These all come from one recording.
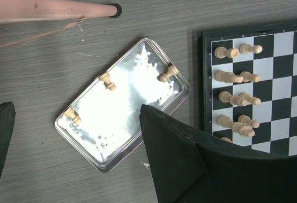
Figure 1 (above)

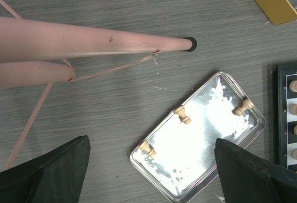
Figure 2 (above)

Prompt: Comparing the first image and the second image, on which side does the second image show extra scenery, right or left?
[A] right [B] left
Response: B

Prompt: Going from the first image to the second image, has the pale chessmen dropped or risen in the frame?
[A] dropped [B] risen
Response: A

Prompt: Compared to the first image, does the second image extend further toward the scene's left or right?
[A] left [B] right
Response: A

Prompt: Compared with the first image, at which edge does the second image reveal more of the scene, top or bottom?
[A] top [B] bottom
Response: A

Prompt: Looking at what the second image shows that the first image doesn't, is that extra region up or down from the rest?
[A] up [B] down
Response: A

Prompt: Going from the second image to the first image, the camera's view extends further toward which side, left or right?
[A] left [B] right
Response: B

